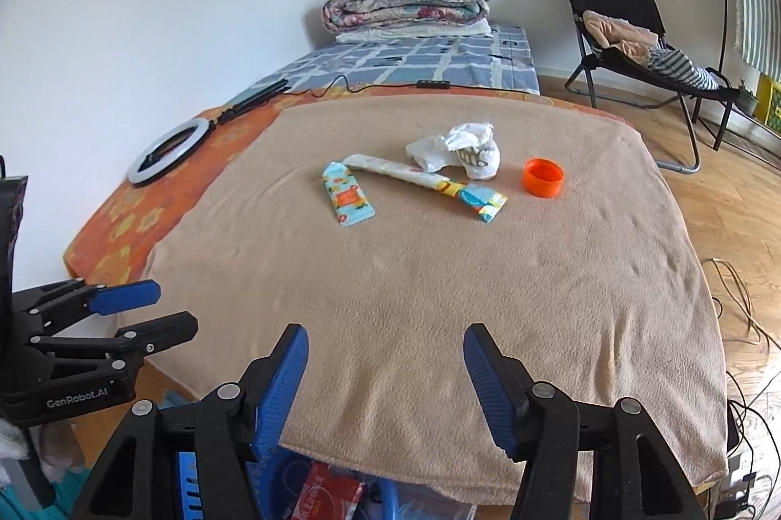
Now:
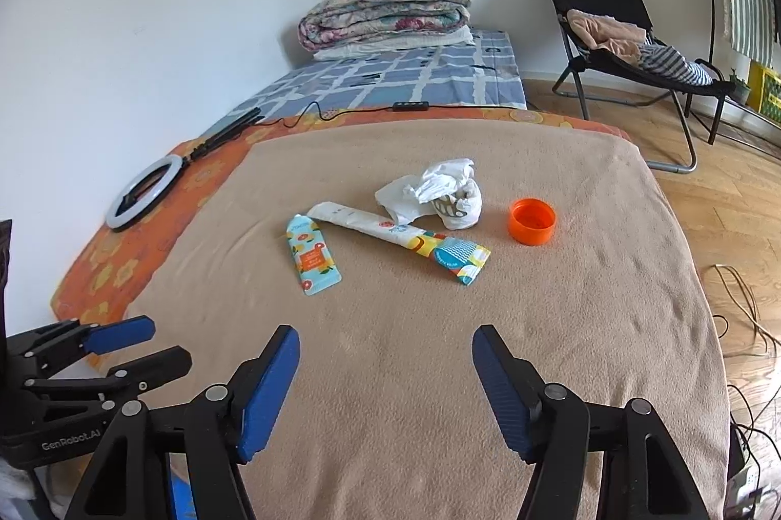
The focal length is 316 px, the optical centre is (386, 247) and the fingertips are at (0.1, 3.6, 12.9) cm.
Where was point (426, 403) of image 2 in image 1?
[454, 313]
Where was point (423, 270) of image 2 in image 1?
[448, 209]
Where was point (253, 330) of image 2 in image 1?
[290, 257]
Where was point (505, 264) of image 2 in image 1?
[520, 209]
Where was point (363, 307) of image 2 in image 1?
[395, 236]
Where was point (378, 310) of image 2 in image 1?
[409, 238]
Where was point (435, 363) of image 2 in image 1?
[461, 281]
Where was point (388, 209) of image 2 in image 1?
[418, 159]
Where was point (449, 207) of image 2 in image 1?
[473, 157]
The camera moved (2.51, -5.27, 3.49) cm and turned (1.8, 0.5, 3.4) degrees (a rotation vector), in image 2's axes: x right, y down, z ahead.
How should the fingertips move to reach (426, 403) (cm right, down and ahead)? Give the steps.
Match in image 1: (454, 313)
Lens distortion: too large to triangulate
Estimated depth ≈ 19.8 cm
Right of the camera ≈ 2.8 cm
Down from the camera ≈ 10.8 cm
From the fingertips = (right, down, depth) - fingertips = (2.8, 10.8, 19.8) - (0.1, 3.6, 12.9) = (2.7, 7.2, 6.9) cm
Is that point where the fingertips would close? no
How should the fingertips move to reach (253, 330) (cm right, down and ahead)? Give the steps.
Match in image 1: (290, 257)
Lens distortion: too large to triangulate
Estimated depth ≈ 26.6 cm
Right of the camera ≈ -12.2 cm
Down from the camera ≈ 7.7 cm
From the fingertips = (right, down, depth) - fingertips = (-12.2, 7.7, 26.6) - (0.1, 3.6, 12.9) = (-12.3, 4.1, 13.7) cm
Is that point where the fingertips would close? no
